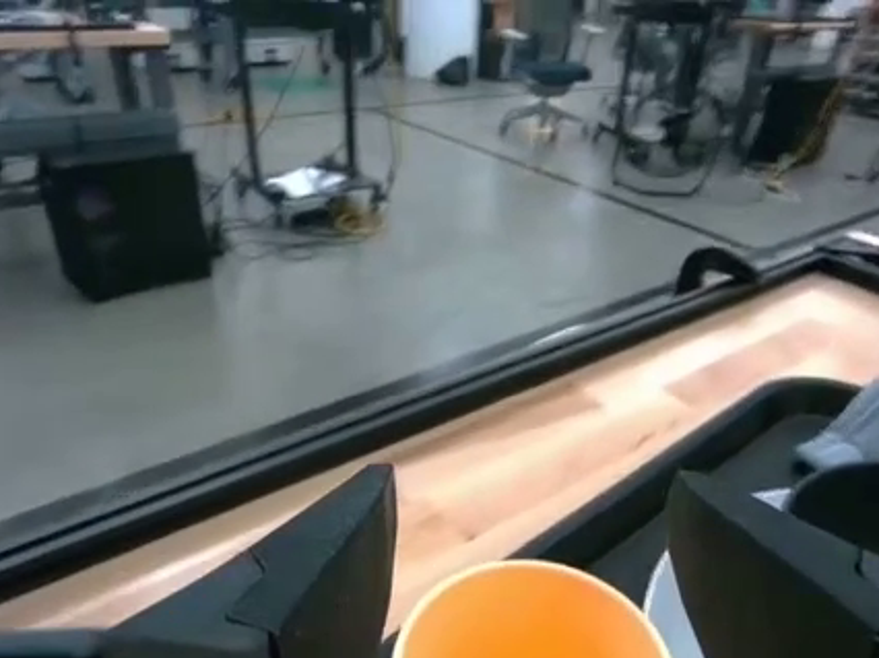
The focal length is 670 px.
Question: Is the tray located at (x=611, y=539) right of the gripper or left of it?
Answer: right

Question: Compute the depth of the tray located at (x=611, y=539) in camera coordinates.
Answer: ~36.6 cm

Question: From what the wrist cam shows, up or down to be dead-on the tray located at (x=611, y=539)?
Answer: down

